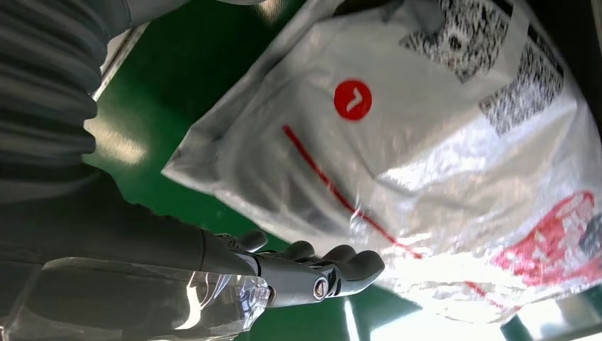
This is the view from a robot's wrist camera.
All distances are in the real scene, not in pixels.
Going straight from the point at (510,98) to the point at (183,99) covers 0.18 m.
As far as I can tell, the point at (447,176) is 0.17 m from the camera.
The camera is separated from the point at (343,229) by 0.21 m.
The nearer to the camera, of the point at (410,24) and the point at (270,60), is the point at (410,24).
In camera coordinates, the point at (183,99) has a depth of 0.20 m.
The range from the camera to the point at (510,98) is 0.14 m.
